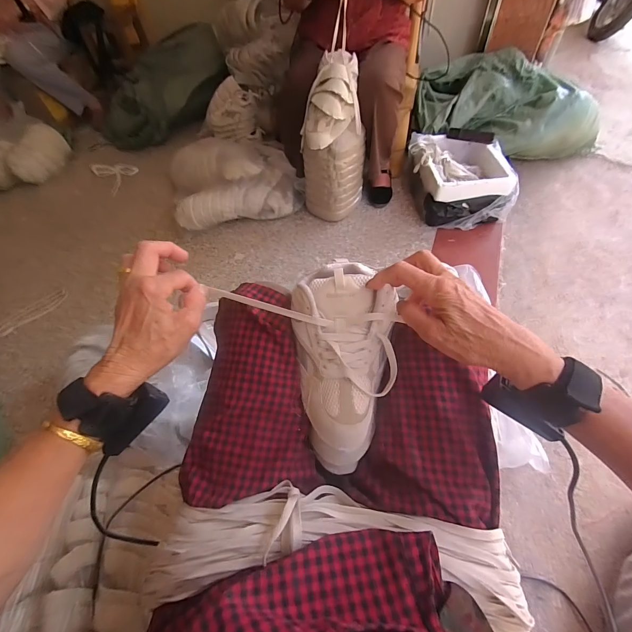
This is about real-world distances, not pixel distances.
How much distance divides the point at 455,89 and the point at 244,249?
1.14 m

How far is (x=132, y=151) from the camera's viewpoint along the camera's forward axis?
62.35 inches

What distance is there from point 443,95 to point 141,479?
1744 mm

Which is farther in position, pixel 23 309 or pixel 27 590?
pixel 23 309

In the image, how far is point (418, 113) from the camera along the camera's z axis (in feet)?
4.25

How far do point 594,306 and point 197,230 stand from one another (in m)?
1.32

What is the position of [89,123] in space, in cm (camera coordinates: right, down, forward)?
(-128.3, -109.2, 179.3)

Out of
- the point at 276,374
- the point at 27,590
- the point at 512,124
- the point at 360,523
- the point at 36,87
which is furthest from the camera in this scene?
the point at 36,87

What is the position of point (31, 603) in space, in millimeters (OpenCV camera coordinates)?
(-403, 408, 447)

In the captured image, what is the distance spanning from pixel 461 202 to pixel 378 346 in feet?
3.00

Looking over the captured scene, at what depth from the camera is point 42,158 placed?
149.5cm

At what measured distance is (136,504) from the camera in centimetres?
55.1

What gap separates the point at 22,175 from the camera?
4.758ft

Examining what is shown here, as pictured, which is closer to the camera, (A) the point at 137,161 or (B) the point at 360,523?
(B) the point at 360,523

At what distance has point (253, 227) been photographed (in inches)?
48.91

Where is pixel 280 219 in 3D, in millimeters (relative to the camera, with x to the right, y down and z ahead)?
(-138, -374, 1230)

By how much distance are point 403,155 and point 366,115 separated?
1.161 ft

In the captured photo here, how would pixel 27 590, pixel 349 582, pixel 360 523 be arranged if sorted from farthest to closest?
pixel 27 590
pixel 360 523
pixel 349 582

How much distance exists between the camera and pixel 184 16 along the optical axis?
6.732ft

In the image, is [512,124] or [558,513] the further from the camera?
[512,124]

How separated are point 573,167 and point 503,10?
2.446ft

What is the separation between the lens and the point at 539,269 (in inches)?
41.36

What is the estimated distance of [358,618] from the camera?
24.1 cm
